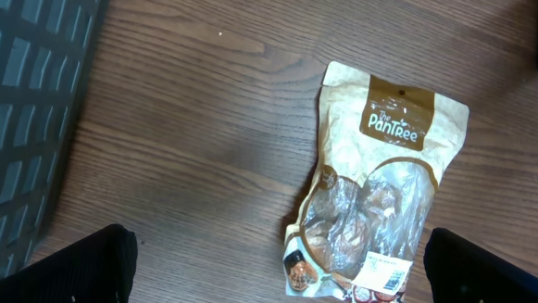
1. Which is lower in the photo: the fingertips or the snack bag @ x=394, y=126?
The fingertips.
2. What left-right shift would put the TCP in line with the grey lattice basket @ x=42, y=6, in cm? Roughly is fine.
Left 13 cm.
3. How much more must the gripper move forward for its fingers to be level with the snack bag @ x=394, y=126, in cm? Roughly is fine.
19 cm.
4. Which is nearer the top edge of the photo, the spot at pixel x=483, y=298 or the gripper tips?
The gripper tips.
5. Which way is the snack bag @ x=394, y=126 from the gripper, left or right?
Right.
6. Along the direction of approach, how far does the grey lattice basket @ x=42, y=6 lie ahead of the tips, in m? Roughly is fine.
0.12 m.
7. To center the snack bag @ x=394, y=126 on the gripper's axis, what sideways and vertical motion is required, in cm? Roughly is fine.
Right 12 cm, down 5 cm.
